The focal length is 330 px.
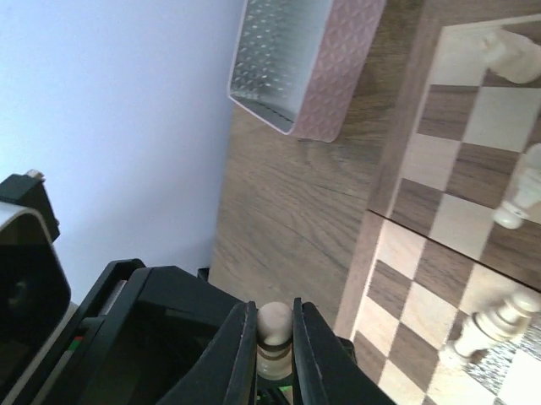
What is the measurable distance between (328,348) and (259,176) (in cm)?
38.2

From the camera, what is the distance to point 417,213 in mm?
205

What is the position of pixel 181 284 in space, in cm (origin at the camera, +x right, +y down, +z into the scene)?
(-3.3, 3.1, 12.2)

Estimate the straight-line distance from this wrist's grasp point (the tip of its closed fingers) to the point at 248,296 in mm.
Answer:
380

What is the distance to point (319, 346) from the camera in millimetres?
67

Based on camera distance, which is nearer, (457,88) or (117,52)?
(457,88)

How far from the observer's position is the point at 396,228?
218 mm

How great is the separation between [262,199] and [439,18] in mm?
282

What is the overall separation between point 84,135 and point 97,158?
3.8 centimetres

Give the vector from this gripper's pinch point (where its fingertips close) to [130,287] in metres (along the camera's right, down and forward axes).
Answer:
(-0.053, -0.003, 0.028)

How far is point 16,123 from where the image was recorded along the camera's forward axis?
1.503ft

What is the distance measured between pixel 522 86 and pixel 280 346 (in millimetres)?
168

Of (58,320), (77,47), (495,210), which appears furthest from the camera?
(77,47)

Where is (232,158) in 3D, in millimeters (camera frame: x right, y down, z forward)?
(-58, -70, 523)

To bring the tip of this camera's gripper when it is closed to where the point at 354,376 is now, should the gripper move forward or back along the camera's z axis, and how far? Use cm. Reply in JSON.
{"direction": "back", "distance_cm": 3.9}

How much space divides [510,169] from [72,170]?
54.7cm

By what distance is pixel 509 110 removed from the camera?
0.162 meters

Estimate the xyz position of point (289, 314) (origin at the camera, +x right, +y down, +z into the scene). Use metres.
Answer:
(0.006, 0.030, 0.088)

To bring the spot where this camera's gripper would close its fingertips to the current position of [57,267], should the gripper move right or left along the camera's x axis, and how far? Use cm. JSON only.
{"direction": "left", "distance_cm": 6.1}

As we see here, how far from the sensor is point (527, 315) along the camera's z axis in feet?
0.499

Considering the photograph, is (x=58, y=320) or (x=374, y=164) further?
(x=374, y=164)

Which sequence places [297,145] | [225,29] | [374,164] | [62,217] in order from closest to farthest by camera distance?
[374,164] → [297,145] → [62,217] → [225,29]

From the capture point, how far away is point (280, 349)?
86 millimetres

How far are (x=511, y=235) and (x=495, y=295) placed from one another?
0.032 m

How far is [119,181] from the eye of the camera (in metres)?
0.543

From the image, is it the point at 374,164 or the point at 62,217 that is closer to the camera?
the point at 374,164

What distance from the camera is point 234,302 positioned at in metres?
0.118
